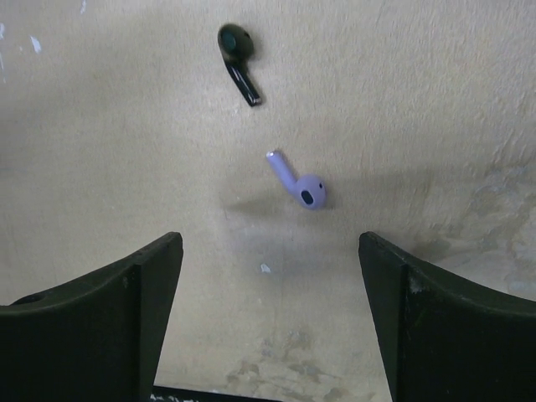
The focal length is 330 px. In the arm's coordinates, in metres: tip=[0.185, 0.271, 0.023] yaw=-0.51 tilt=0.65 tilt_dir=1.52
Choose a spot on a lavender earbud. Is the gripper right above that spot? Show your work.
Lavender earbud: pixel (307, 188)
Spot straight below the gripper: (281, 228)
Error right in the image ≈ 0.014 m
Error up in the image ≈ 0.023 m
Image right, in the arm's axes = (cos(yaw), sin(yaw)) = (cos(-0.51), sin(-0.51)) = (0.873, -0.488)
Image up, in the arm's axes = (-sin(yaw), cos(yaw)) = (0.488, 0.873)
Move = error right × image right + error up × image up = 0.014 × (0.873, -0.488) + 0.023 × (0.488, 0.873) = (0.023, 0.013) m
Goal = tip + move = (0.185, 0.271) + (0.023, 0.013) = (0.208, 0.284) m
Distance to move = √(0.023² + 0.013²) = 0.026 m
Lined up (within 0.02 m)? 0.026 ≥ 0.02, so no
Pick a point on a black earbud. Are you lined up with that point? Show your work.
Black earbud: pixel (235, 42)
Spot straight below the gripper: (281, 228)
Error right in the image ≈ -0.011 m
Error up in the image ≈ 0.082 m
Image right, in the arm's axes = (cos(yaw), sin(yaw)) = (cos(-0.51), sin(-0.51)) = (0.873, -0.488)
Image up, in the arm's axes = (-sin(yaw), cos(yaw)) = (0.488, 0.873)
Move = error right × image right + error up × image up = -0.011 × (0.873, -0.488) + 0.082 × (0.488, 0.873) = (0.030, 0.077) m
Goal = tip + move = (0.185, 0.271) + (0.030, 0.077) = (0.215, 0.348) m
Distance to move = √(0.030² + 0.077²) = 0.083 m
Lined up (within 0.02 m)? 0.083 ≥ 0.02, so no
